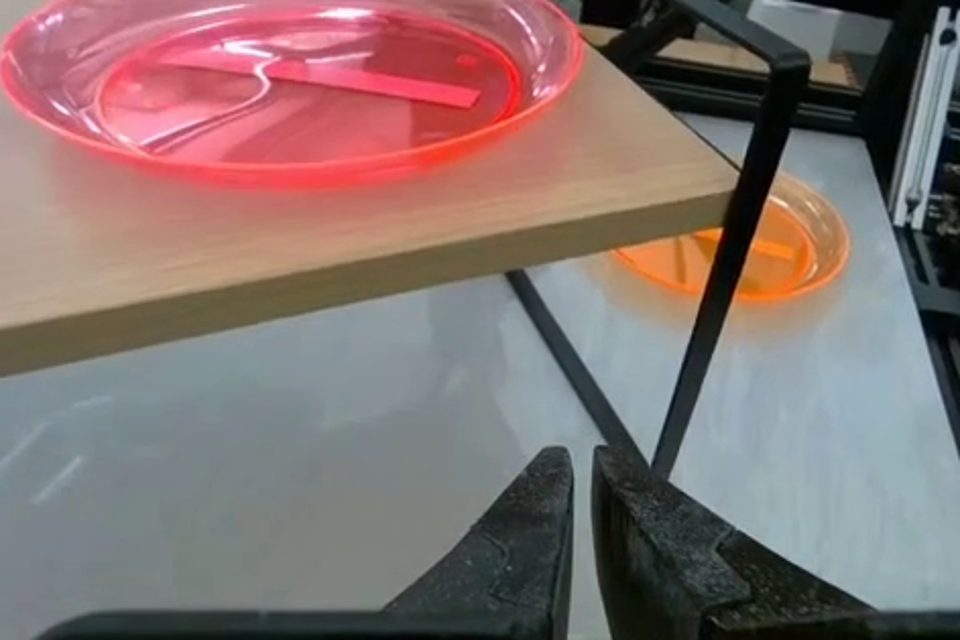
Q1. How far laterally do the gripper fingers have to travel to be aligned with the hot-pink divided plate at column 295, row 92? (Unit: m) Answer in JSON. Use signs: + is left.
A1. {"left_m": 0.078}

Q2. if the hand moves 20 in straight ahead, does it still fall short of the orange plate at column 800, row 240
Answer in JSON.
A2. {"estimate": false}

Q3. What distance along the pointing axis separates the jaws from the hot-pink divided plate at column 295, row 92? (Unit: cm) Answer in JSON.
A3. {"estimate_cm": 11.2}

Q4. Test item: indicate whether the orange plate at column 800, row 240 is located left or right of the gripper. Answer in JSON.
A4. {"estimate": "right"}

